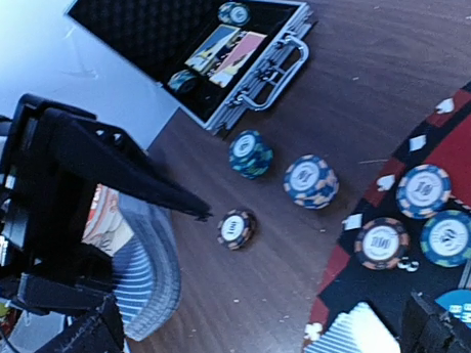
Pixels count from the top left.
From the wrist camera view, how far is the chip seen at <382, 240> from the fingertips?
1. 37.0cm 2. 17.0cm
2.
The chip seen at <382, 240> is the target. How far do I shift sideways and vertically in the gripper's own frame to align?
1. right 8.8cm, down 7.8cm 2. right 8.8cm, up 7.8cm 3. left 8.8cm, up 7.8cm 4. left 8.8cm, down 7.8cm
1.
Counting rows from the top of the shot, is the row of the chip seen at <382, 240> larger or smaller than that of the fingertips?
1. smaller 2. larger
1.
